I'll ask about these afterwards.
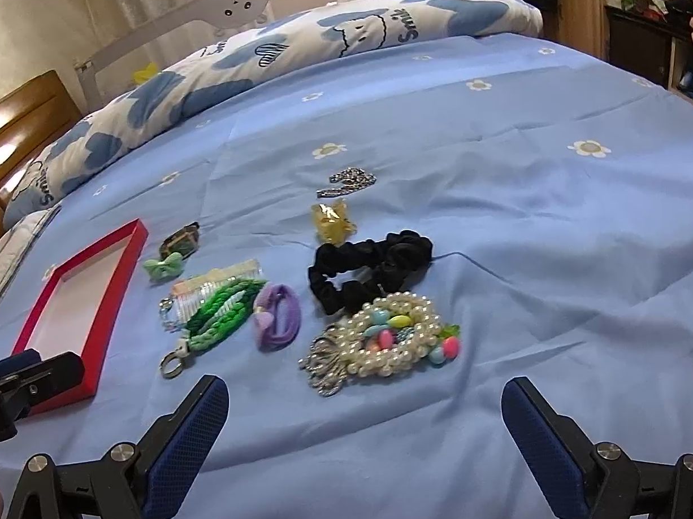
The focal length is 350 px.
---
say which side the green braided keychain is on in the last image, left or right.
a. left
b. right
a
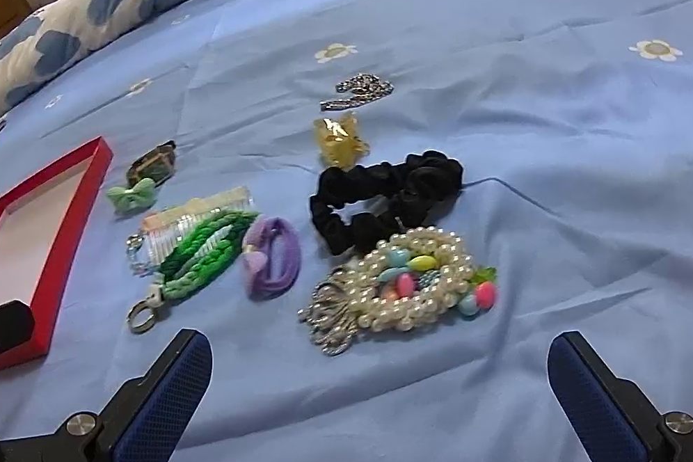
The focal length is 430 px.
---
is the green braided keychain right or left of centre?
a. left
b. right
a
